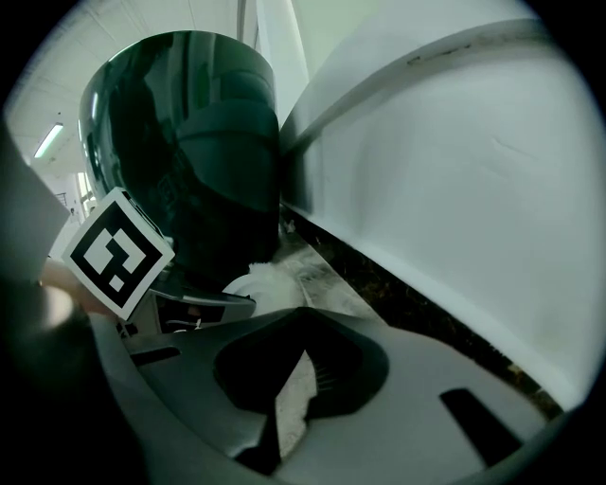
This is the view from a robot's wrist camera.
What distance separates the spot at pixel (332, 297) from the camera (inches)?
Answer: About 10.6 inches.
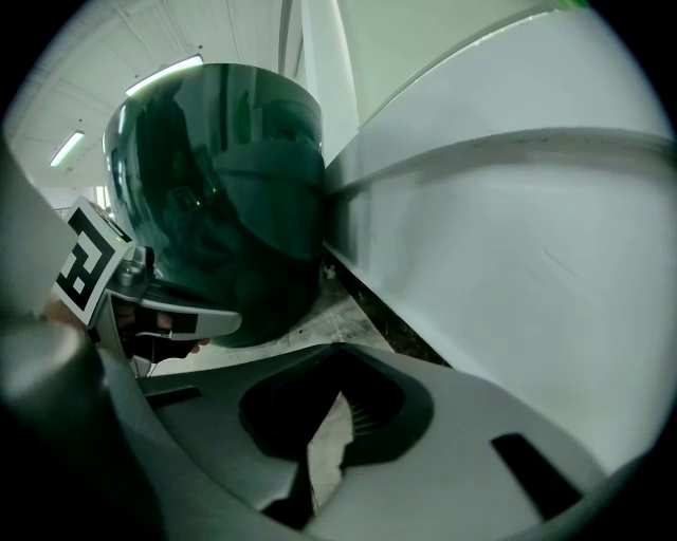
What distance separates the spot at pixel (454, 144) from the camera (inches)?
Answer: About 4.2 inches.
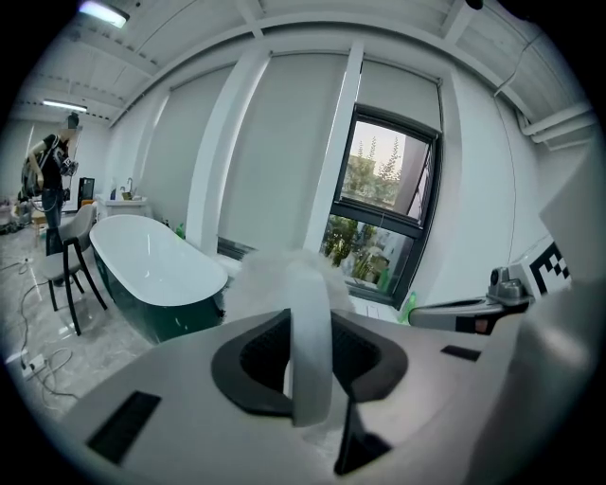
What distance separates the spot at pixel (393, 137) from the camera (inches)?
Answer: About 35.0 inches.
